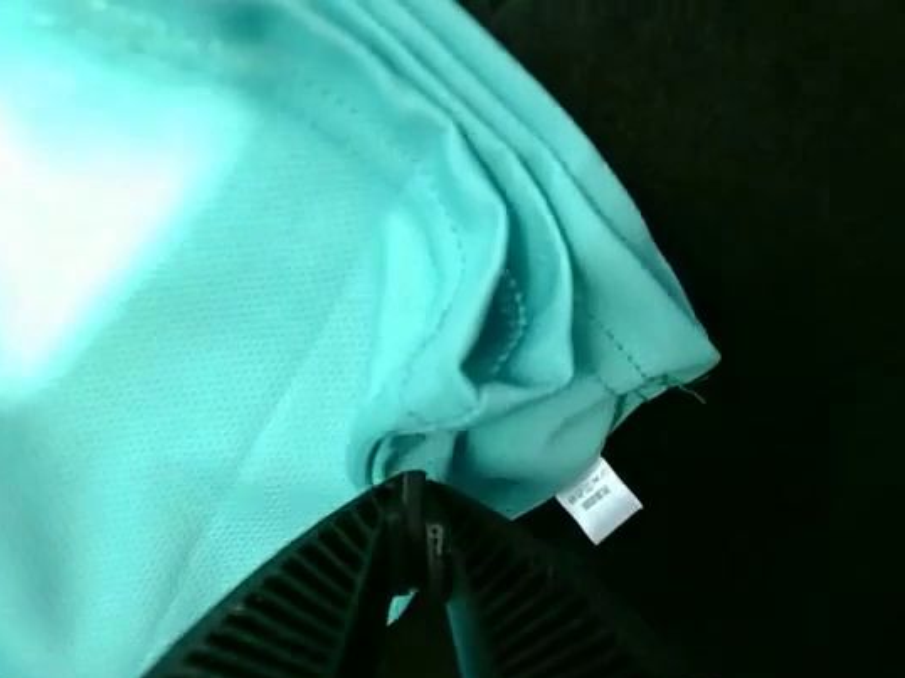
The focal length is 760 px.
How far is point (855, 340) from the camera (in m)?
0.168
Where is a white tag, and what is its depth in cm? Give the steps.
Location: (599, 498)
Endpoints: (576, 521), (623, 481)
Size in the image = √((623 - 576)² + (521 - 481)²) = 62 px
Actual size ≈ 1.5 cm
Depth = focal length · actual size / size in the image = 760 · 1.5 / 62 = 18.4 cm
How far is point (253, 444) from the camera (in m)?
0.164
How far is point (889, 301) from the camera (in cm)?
16.5
